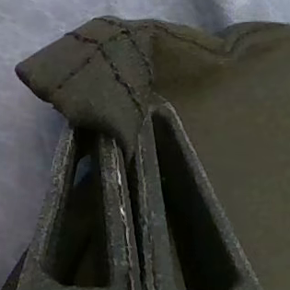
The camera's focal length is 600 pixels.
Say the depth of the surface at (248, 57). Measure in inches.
5.9
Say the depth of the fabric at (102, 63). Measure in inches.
4.6
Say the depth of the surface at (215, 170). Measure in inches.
5.9
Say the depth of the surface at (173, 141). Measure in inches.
4.3
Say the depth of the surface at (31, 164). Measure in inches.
5.4
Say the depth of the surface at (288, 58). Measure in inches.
6.0
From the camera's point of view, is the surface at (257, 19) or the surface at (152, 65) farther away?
surface at (257, 19)
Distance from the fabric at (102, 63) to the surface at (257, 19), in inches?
2.2
